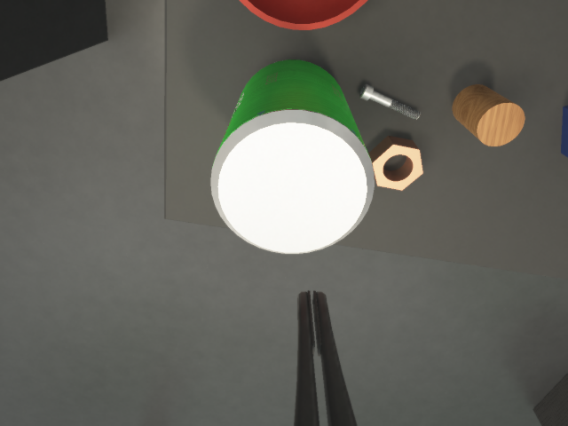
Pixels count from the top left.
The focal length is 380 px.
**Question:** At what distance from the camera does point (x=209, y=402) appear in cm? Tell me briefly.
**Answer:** Close to 160 centimetres.

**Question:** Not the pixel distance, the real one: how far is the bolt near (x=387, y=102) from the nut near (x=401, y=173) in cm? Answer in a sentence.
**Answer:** It's about 5 centimetres.

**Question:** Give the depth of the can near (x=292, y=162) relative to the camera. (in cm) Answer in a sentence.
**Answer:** The depth is 16 centimetres.

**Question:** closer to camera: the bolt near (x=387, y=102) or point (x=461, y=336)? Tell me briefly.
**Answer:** the bolt near (x=387, y=102)

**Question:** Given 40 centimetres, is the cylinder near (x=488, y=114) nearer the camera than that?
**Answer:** Yes.

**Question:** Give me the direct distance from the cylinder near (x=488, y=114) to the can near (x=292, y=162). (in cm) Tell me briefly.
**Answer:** roughly 13 centimetres

